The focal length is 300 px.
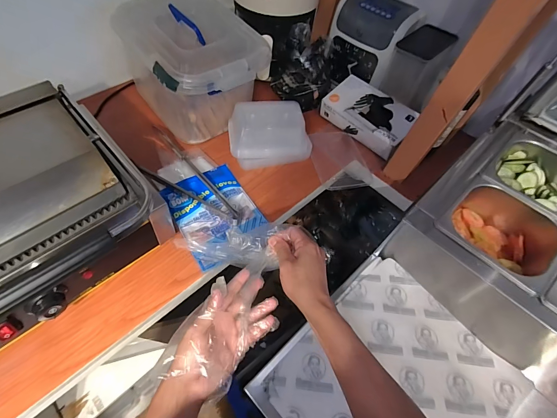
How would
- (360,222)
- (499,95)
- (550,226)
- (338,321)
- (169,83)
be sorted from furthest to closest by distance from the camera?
(360,222) → (499,95) → (550,226) → (169,83) → (338,321)

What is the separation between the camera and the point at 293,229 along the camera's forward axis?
45.9 cm

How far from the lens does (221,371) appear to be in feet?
1.231

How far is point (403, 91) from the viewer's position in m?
0.790

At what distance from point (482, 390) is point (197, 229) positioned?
0.572 metres

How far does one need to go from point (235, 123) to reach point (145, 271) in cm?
36.3

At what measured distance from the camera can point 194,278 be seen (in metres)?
0.536

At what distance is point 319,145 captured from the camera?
759mm

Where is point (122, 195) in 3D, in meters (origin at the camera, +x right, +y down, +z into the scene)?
(-0.233, -0.020, 0.427)

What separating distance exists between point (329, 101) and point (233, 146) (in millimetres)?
274

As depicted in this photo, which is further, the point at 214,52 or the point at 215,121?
the point at 215,121

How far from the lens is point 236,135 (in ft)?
2.147

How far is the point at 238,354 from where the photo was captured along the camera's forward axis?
395 mm

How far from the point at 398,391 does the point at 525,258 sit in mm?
419

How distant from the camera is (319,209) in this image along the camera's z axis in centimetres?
108.7

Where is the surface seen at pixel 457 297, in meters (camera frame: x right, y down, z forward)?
(0.343, 0.171, 0.638)

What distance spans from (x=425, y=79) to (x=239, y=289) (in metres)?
0.649

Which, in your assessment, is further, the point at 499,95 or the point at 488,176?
the point at 499,95

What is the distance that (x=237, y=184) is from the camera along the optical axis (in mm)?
651

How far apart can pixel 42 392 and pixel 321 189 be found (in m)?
0.601

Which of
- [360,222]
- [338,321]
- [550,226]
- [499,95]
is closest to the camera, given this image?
[338,321]

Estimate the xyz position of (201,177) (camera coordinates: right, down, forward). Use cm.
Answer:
(-17.0, -6.8, 63.9)
